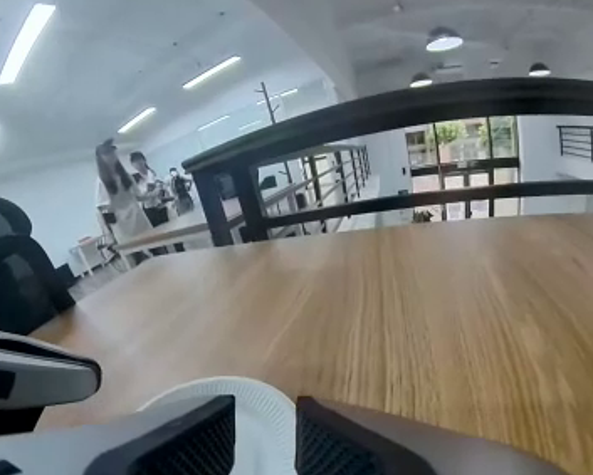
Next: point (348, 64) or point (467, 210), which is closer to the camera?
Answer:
Going with point (348, 64).
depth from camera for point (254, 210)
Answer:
Looks like 72.6cm.
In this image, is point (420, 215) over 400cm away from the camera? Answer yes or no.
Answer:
yes
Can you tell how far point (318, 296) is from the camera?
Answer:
Roughly 31.2cm.
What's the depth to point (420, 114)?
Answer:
About 50.6cm.
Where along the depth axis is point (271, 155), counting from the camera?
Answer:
Depth: 64.4cm.
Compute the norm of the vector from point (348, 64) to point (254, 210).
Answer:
Just about 622.0cm.
